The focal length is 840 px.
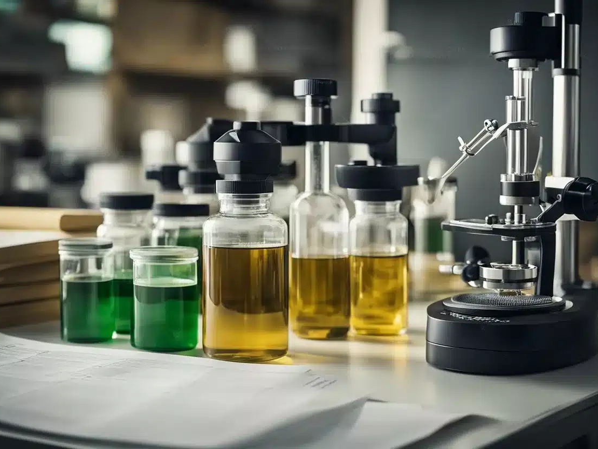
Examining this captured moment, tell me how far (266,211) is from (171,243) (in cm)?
23

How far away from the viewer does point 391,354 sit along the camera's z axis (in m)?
1.04

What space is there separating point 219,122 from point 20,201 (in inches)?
102

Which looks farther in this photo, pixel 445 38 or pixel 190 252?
pixel 445 38

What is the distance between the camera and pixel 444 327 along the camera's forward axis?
3.12 ft

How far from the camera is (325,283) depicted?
1.12 metres

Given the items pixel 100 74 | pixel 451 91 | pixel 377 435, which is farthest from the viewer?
pixel 100 74

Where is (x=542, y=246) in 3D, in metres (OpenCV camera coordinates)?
(0.30, 0.03, 1.04)

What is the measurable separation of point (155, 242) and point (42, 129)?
8.73 feet

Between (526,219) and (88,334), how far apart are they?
58 cm

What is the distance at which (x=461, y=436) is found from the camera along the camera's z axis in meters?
0.72

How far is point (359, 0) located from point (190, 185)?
195 cm

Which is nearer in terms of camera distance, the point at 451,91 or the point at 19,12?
the point at 451,91

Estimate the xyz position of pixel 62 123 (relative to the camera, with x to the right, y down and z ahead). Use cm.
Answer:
(-101, -43, 360)

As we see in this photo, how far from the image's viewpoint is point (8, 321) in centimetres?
123

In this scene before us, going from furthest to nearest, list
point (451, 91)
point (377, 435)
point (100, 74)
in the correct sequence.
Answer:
point (100, 74), point (451, 91), point (377, 435)

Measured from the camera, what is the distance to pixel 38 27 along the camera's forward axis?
3561 mm

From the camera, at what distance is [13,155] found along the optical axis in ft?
12.0

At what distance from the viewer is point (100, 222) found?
1.38 meters

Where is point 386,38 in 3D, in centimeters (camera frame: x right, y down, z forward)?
(26, -55, 247)

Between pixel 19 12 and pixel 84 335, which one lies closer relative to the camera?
pixel 84 335

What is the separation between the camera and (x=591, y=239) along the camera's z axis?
1489mm

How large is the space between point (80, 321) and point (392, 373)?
0.42 metres
